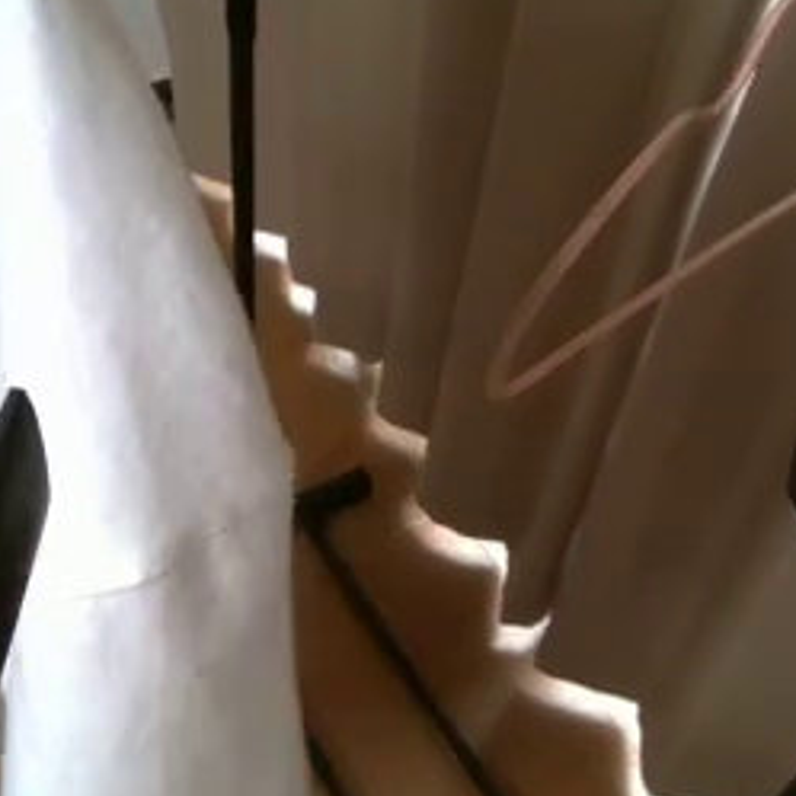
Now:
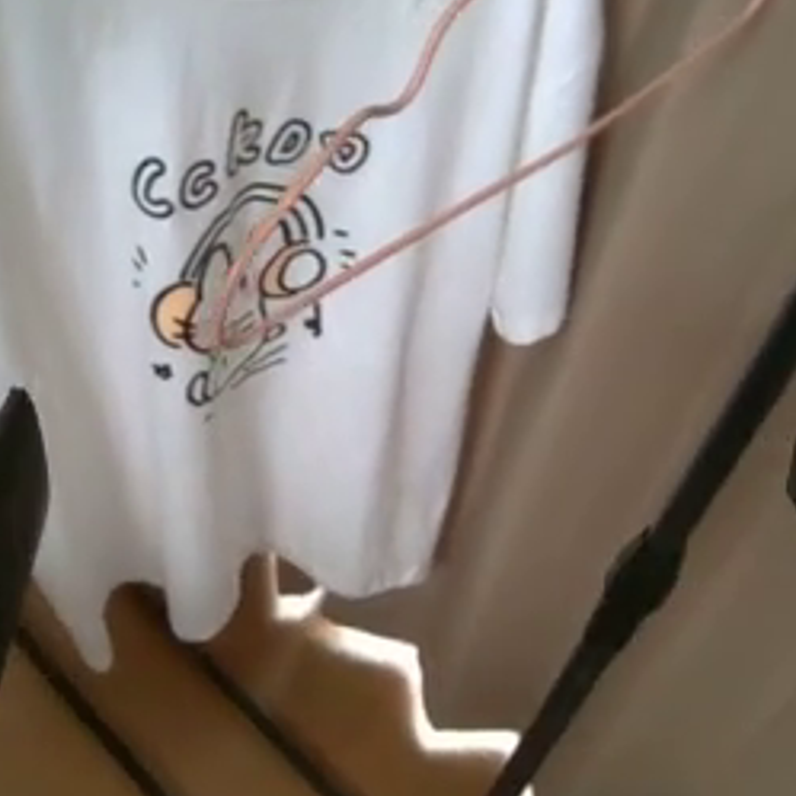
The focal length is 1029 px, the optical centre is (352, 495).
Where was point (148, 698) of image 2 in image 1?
[352, 709]
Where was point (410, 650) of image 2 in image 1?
[632, 708]
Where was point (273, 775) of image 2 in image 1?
out of view
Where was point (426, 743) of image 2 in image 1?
out of view
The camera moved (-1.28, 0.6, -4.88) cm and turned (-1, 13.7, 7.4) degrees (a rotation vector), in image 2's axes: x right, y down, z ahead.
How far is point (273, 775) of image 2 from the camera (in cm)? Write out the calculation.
In image 1: out of view, so can't triangulate
Depth by eye ~ 135.5 cm
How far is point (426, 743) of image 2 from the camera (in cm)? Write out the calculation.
In image 1: out of view, so can't triangulate
Depth by eye ~ 142.4 cm
